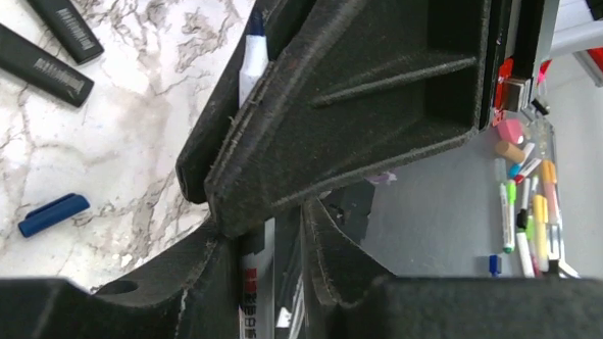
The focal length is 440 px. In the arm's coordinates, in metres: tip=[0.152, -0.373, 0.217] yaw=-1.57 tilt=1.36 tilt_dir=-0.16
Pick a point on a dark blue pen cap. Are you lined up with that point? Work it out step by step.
Dark blue pen cap: pixel (53, 214)
Spot straight below the gripper: (272, 202)
Gap right in the image: about -0.034 m
Gap up in the image: about 0.033 m, ignoring height (the point only appears below the landing spot because of the viewpoint)
Image right, in the arm's axes = (cos(yaw), sin(yaw)) = (cos(-1.57), sin(-1.57)) = (0.001, -1.000)
Image up, in the arm's axes = (-sin(yaw), cos(yaw)) = (1.000, 0.001)
Move = gap right * image right + gap up * image up = -0.034 * (0.001, -1.000) + 0.033 * (1.000, 0.001) = (0.033, 0.034) m
New position = tip + move = (0.152, -0.373) + (0.033, 0.034) = (0.185, -0.339) m
Length of the move = sqrt(0.033^2 + 0.034^2) = 0.047 m
Lined up (within 0.02 m)? 0.047 >= 0.02, so no
